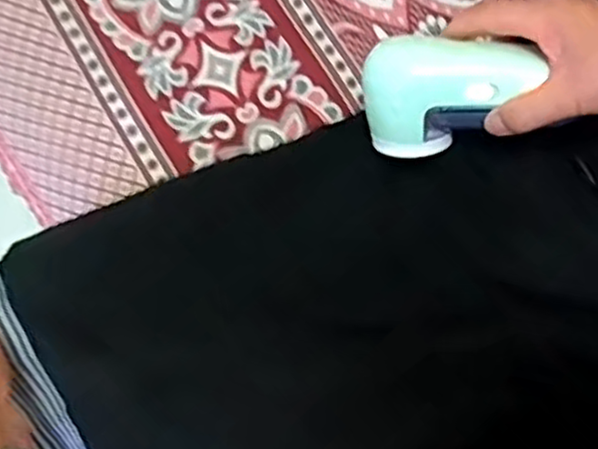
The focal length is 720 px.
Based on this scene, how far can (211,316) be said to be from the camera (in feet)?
1.51

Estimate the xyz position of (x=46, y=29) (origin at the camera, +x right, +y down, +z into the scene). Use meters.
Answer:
(-0.188, -0.147, 0.590)

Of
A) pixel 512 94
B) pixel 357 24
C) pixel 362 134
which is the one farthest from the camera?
pixel 357 24

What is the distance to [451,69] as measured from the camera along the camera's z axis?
0.46 meters

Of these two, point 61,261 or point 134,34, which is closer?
point 61,261

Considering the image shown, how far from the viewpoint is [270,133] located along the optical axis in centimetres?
54.7

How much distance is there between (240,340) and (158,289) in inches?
2.40

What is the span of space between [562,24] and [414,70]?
0.316 feet

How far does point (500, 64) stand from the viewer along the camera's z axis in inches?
17.57

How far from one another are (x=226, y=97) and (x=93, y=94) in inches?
3.89

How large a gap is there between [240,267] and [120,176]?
5.20 inches

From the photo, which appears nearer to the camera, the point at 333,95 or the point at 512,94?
the point at 512,94

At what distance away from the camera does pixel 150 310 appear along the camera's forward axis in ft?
1.50

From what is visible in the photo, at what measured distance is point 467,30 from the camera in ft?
1.51

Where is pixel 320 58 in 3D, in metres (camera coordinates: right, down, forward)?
(0.018, -0.126, 0.561)

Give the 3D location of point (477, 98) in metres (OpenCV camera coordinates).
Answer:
(0.114, -0.081, 0.453)

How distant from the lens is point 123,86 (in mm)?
569

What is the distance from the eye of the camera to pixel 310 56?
561mm

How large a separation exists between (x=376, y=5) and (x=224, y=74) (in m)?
0.13

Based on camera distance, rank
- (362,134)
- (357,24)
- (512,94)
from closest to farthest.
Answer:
(512,94) < (362,134) < (357,24)

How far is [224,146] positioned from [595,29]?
0.895ft

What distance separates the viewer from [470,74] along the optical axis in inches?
17.72
